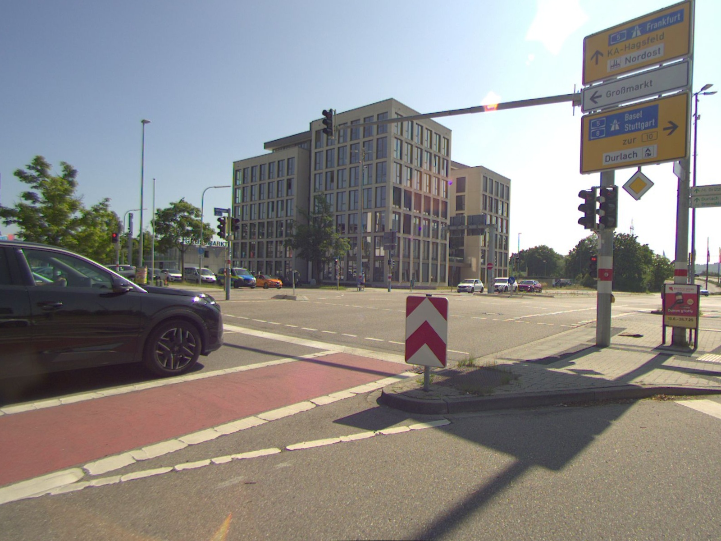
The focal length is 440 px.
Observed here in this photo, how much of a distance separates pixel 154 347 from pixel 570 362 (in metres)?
5.97

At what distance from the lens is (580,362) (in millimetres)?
6663

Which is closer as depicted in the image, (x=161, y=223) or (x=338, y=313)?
(x=338, y=313)

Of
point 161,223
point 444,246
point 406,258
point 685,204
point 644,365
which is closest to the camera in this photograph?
point 644,365

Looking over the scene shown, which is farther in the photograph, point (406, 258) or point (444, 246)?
point (444, 246)

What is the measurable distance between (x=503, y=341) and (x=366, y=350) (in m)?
3.01

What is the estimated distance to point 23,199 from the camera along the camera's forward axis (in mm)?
23847

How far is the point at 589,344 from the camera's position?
338 inches

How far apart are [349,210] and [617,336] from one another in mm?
61330

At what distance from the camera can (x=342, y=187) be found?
70602mm

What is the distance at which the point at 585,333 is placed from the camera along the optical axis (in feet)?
33.3

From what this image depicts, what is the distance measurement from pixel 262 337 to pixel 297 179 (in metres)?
72.3

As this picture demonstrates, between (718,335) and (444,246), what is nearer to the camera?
(718,335)

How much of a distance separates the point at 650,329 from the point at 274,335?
899cm

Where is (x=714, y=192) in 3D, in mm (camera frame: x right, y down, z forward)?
(7378, -1564, 8813)

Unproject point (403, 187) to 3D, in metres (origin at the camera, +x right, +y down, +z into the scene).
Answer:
(6.58, -12.19, 67.69)

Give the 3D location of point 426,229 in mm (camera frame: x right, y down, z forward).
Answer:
(10925, -6543, 72765)

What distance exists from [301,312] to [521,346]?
7.16m

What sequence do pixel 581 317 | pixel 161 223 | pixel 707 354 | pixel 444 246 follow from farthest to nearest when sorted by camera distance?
pixel 444 246, pixel 161 223, pixel 581 317, pixel 707 354

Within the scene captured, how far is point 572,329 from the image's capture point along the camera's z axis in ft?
35.4

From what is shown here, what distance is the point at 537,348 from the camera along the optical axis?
808 cm

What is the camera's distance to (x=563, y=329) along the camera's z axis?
35.7 ft

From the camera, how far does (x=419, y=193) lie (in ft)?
232
